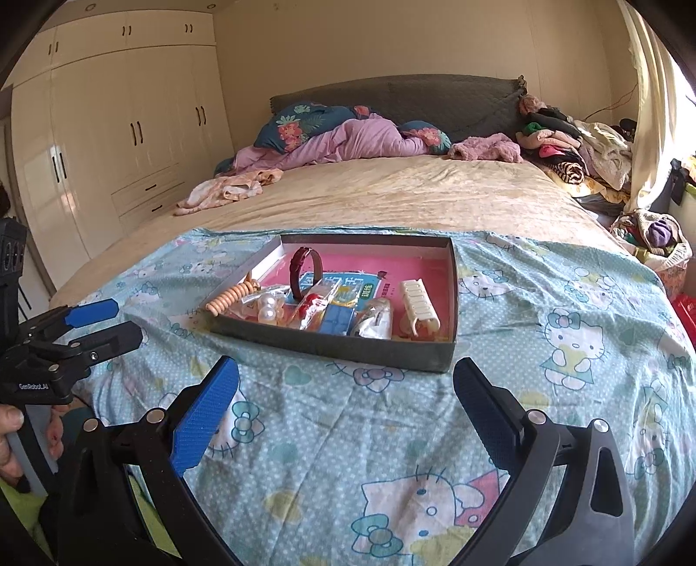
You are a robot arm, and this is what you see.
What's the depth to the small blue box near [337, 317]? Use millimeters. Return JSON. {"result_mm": 267}
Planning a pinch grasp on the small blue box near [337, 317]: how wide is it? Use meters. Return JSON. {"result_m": 0.028}
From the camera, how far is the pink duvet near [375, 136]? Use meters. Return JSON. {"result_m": 1.347}
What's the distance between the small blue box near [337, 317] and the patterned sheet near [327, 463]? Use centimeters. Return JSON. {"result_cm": 14.1}
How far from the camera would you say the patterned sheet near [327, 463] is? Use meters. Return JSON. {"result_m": 0.179}
